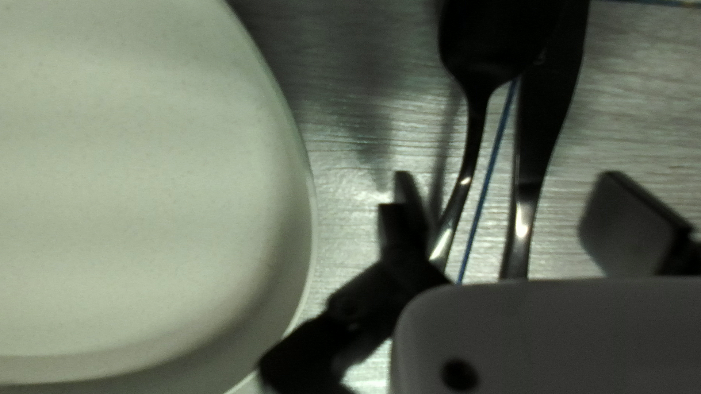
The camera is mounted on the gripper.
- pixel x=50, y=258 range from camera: 7 inches.
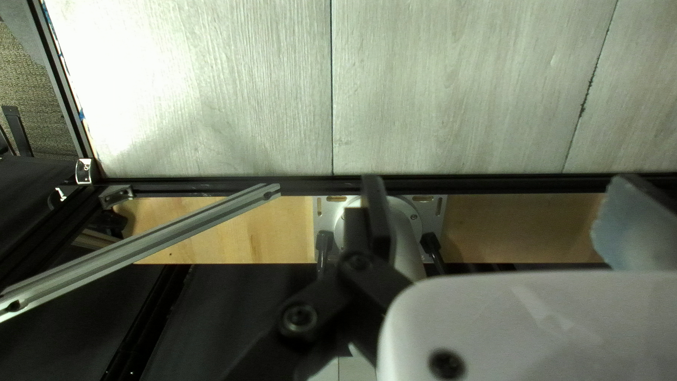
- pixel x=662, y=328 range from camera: 3 inches.
